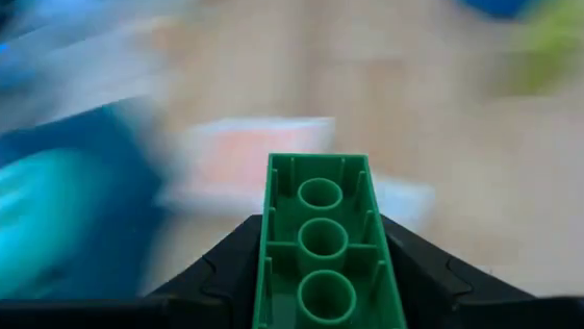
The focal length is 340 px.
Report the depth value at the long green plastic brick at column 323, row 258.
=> About 80 mm.
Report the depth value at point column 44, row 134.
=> About 239 mm.
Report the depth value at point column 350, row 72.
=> About 258 mm.
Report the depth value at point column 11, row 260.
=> About 149 mm.
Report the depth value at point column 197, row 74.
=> About 339 mm.
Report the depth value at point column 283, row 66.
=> About 294 mm.
